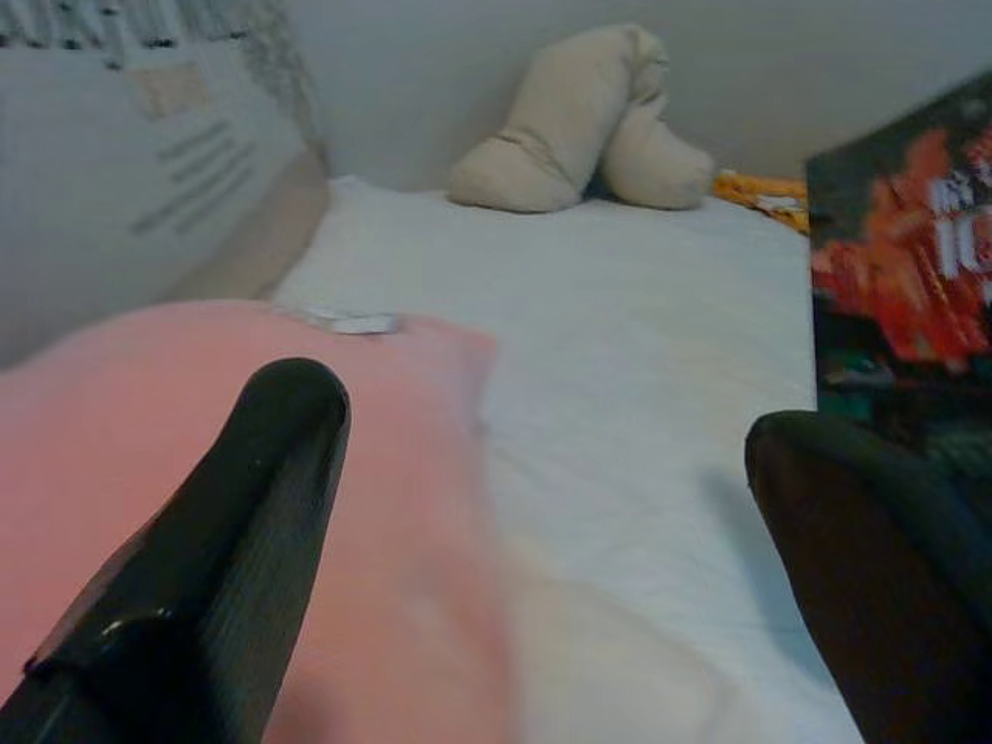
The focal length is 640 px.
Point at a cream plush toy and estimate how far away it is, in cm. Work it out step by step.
Location: (591, 99)
Edge pixels: (577, 35), (581, 192)
Size in the image = √((581 - 577)² + (192 - 35)²) = 157 px
Actual size ≈ 25.2 cm
Distance = focal length · actual size / size in the image = 640 · 25.2 / 157 = 102.7 cm
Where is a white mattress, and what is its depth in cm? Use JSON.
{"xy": [653, 329], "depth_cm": 67.2}
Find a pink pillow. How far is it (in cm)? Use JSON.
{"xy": [112, 414], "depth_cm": 22.0}
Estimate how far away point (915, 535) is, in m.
0.07
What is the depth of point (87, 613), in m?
0.06
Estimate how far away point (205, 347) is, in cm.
27.3
